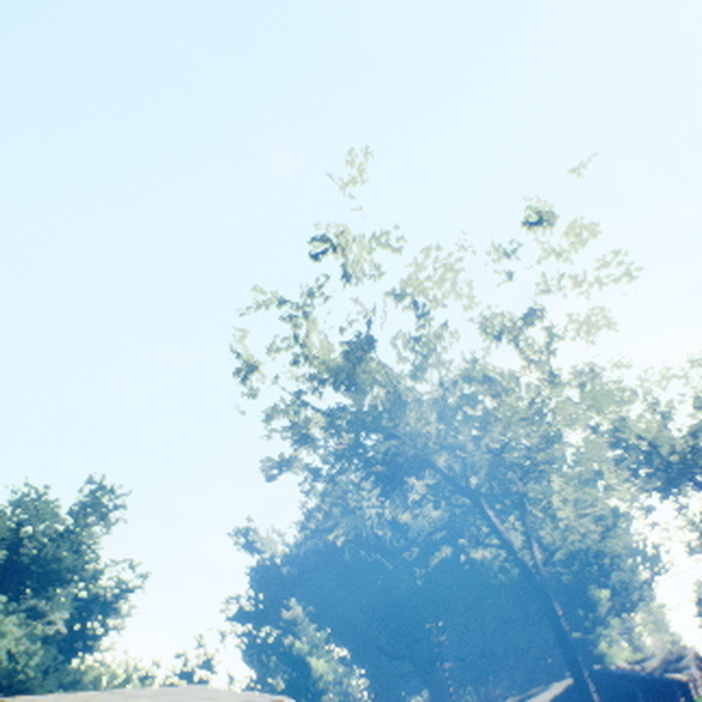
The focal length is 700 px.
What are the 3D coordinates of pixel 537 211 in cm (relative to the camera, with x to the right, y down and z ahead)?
(607, -415, 2332)

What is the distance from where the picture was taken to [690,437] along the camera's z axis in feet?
165

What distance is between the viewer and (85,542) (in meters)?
46.1

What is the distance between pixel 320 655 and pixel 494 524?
125 feet

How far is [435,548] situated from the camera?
75.1 meters

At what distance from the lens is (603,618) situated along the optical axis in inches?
2924

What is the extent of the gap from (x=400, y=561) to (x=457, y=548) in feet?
20.4

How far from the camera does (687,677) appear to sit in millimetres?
44514

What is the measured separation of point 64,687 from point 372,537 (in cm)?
3943

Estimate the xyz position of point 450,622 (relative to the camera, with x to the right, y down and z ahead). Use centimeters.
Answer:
(1153, 3169, 7519)

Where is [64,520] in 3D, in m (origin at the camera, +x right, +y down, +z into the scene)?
(-22.11, 13.63, 52.89)

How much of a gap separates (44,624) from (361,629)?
127ft

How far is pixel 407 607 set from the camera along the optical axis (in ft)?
223

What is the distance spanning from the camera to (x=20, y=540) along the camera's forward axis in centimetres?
4826

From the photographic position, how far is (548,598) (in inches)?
979

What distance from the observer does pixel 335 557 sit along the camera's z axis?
75.8 metres

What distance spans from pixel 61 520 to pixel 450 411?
3745 centimetres

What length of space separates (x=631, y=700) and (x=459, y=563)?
23.7m
